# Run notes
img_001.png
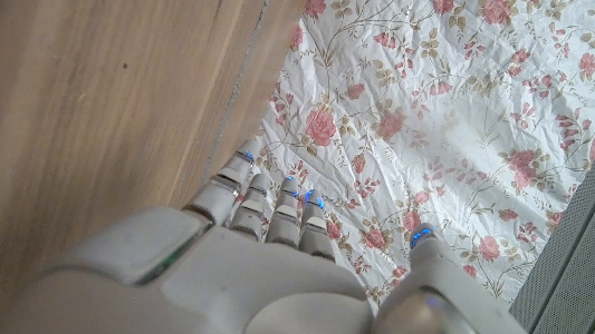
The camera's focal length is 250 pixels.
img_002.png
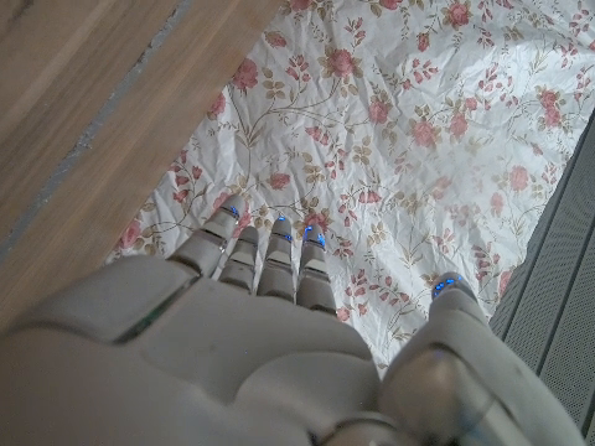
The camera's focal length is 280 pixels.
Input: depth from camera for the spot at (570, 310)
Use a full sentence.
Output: The spot at (570, 310) lies at roughly 111.3 cm from the camera.
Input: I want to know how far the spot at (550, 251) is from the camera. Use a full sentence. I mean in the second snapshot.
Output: From where the picture was taken, the spot at (550, 251) is about 128.4 cm away.
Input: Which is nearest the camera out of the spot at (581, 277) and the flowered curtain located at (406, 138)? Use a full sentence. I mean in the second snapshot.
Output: The nearer to the camera, of the spot at (581, 277) and the flowered curtain located at (406, 138), is the flowered curtain located at (406, 138).
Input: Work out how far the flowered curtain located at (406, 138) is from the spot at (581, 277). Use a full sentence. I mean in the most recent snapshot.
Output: The distance from the flowered curtain located at (406, 138) to the spot at (581, 277) is 117.9 cm.
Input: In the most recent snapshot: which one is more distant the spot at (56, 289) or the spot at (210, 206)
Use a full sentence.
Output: As for the spot at (56, 289) and the spot at (210, 206), the farther away is the spot at (210, 206).
